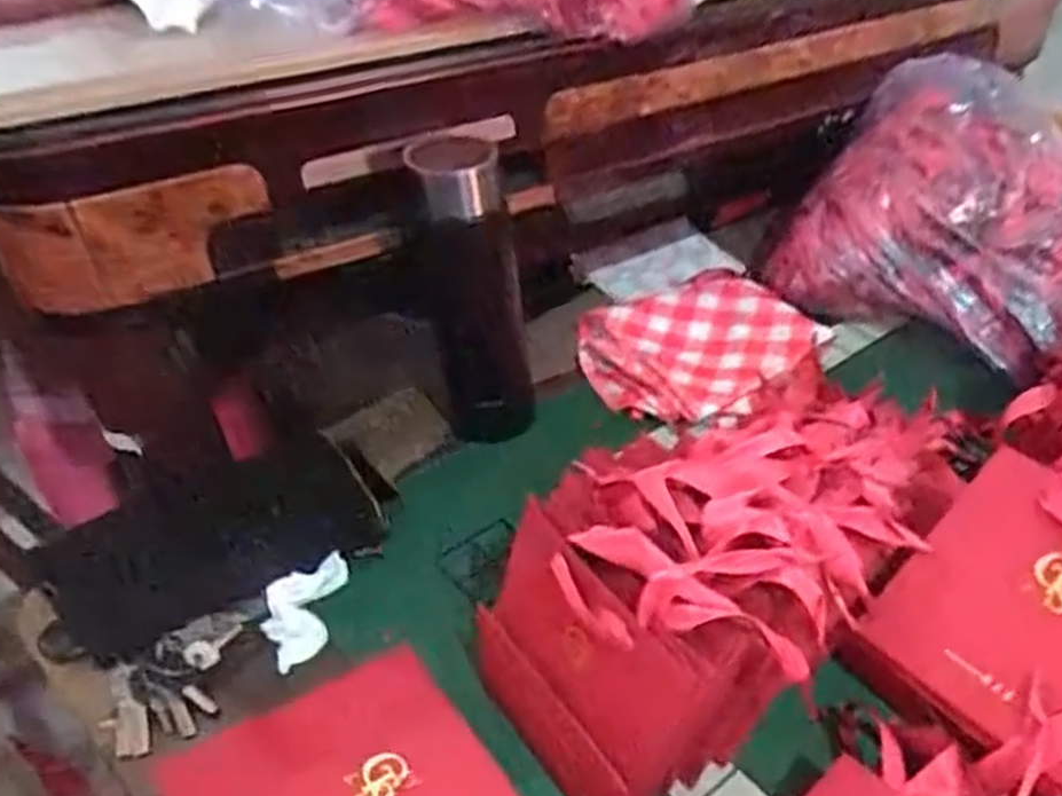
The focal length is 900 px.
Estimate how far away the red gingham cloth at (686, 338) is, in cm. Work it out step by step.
Edge pixels: (593, 390), (816, 321)
True span ≈ 19.5 cm
Span in the image = √((816 − 593)² + (390 − 321)²) = 233 px
Distance from the camera = focal length × true span / span in the image = 900 × 19.5 / 233 = 75.3 cm
